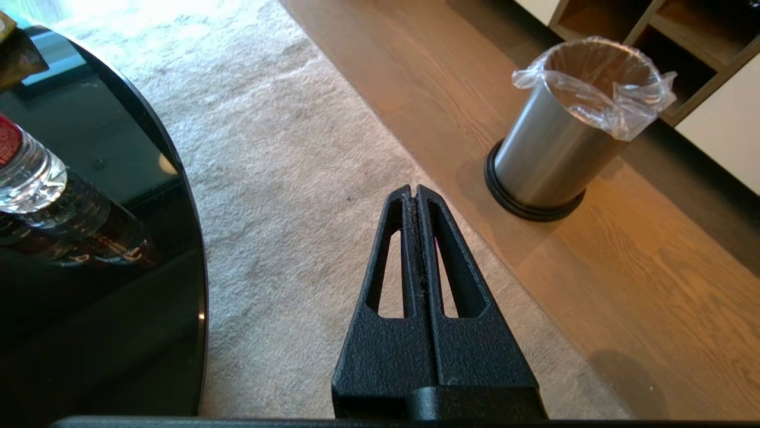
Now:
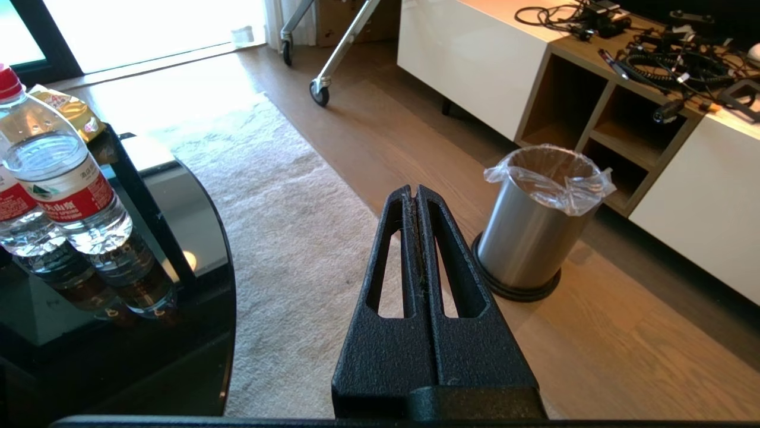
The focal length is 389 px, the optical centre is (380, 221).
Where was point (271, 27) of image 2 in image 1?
out of view
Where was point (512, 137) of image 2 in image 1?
[547, 19]
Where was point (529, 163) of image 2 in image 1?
[569, 63]
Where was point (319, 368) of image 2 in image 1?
[320, 293]
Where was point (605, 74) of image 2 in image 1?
out of view
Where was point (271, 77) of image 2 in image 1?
out of view
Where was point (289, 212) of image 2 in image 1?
[281, 116]
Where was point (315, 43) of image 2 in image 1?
out of view
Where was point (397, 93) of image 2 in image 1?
out of view
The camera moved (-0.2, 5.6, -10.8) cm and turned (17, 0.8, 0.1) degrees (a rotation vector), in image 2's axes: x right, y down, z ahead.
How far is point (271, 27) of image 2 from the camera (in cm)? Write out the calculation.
Same point in image 1: out of view, so can't triangulate
Depth by eye ~ 176.0 cm
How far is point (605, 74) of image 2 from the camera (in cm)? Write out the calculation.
Same point in image 1: out of view, so can't triangulate
Depth by eye ~ 85.9 cm
